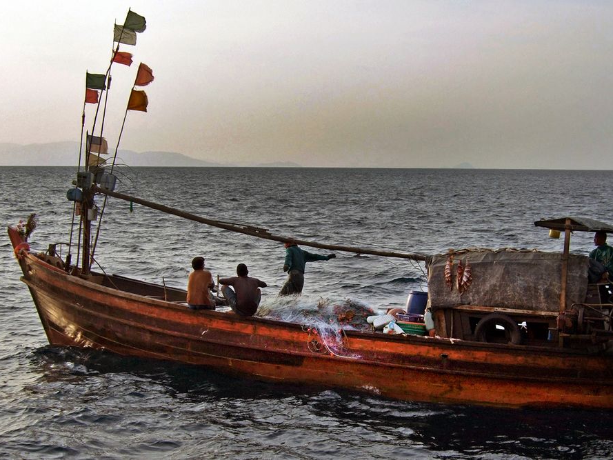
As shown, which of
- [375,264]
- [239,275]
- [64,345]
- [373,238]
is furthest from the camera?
[373,238]

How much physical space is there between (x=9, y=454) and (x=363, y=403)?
5.42 metres

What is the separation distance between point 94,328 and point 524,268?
27.0 feet

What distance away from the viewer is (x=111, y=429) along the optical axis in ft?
35.4

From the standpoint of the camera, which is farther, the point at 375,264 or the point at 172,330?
the point at 375,264

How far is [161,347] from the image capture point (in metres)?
13.0

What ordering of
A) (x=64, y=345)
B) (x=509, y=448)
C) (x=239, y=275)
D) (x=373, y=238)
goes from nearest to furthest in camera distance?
(x=509, y=448), (x=239, y=275), (x=64, y=345), (x=373, y=238)

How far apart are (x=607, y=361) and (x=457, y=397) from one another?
7.61 ft

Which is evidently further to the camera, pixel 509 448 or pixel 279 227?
pixel 279 227

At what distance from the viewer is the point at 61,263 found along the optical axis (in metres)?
15.4

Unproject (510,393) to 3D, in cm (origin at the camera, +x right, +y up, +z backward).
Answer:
(319, -255, -1095)

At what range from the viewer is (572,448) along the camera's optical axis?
33.2ft

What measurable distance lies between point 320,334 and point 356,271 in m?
15.3

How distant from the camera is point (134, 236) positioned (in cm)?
3916

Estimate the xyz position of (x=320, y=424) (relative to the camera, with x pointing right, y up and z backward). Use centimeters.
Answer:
(21, -303, -1090)

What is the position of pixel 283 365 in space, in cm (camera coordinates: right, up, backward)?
(-39, -232, -1196)

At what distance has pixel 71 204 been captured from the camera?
68532mm

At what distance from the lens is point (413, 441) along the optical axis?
10364 mm

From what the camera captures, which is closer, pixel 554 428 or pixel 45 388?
pixel 554 428

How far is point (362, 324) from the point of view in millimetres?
12365

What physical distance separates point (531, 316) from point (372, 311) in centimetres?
301

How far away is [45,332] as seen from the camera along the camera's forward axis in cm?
1538

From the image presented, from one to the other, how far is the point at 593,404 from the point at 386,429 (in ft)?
10.4
